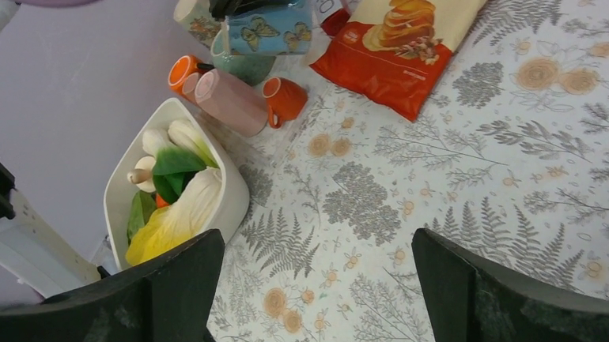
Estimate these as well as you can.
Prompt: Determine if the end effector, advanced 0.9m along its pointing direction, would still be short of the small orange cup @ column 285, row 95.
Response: no

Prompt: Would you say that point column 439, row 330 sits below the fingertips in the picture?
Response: yes

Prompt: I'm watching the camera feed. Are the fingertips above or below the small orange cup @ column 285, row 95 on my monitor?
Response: below

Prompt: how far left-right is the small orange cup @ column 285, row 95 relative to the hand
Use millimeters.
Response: left: 53

